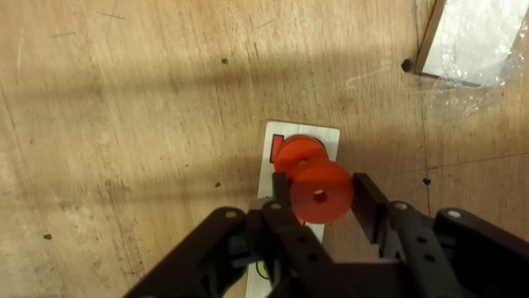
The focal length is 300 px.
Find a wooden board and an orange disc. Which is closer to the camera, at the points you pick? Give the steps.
Wooden board: at (279, 129), depth: about 22.8 cm
Orange disc: at (320, 181), depth: about 16.5 cm
Compare the depths: 16.5 < 22.8
Closer to the camera: orange disc
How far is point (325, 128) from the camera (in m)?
0.229
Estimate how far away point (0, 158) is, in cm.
23.1
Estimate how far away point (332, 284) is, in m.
0.075
